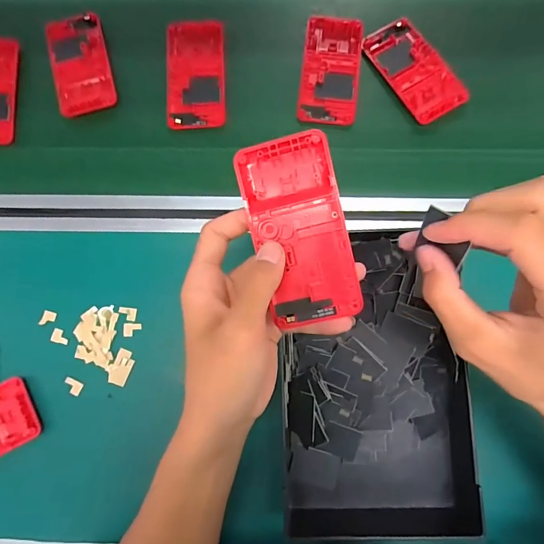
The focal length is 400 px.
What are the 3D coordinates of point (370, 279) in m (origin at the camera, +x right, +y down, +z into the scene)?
(0.087, 0.007, 0.346)

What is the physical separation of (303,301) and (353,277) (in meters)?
0.037

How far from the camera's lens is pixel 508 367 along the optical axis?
0.704 ft

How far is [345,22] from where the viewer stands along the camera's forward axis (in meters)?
0.443

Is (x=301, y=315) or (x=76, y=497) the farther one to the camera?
(x=76, y=497)

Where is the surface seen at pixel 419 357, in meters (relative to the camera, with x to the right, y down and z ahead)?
(0.132, 0.076, 0.346)

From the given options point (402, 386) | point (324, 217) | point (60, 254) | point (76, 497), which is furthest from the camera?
point (60, 254)

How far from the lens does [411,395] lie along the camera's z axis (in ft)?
1.136

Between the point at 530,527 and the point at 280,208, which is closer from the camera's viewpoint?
the point at 280,208

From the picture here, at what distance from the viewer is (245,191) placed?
26.4 cm

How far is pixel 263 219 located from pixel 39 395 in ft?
1.006

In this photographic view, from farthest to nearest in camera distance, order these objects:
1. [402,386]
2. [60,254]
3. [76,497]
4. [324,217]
[60,254] → [76,497] → [402,386] → [324,217]

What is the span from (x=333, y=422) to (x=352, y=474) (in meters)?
0.051

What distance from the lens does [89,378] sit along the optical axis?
39.4 centimetres

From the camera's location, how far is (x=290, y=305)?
0.268 meters

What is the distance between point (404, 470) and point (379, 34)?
1.497 ft

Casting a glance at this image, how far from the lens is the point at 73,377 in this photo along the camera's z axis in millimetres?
394

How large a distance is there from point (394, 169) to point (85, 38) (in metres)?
0.374

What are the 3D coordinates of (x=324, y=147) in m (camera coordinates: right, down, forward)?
(0.034, -0.079, 0.255)

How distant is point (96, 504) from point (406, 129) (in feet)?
1.635

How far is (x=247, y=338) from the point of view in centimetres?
22.5

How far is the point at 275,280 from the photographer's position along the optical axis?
24.3 centimetres
